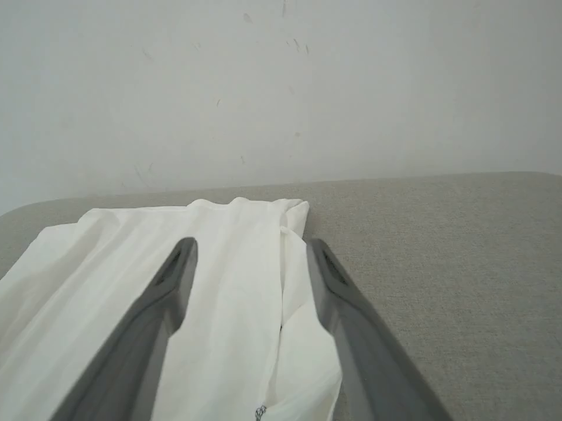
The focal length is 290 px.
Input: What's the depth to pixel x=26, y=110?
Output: About 597 millimetres from the camera.
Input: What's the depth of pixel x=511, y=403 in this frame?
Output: The depth is 204 millimetres.
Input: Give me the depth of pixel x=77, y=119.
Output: About 604 millimetres from the camera.
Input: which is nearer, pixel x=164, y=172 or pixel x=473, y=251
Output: Pretty sure it's pixel x=473, y=251.
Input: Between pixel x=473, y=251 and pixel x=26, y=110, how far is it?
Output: My estimate is 878 millimetres.
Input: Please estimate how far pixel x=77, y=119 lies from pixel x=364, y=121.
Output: Around 620 millimetres.
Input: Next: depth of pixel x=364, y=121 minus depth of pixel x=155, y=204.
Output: by 94 millimetres
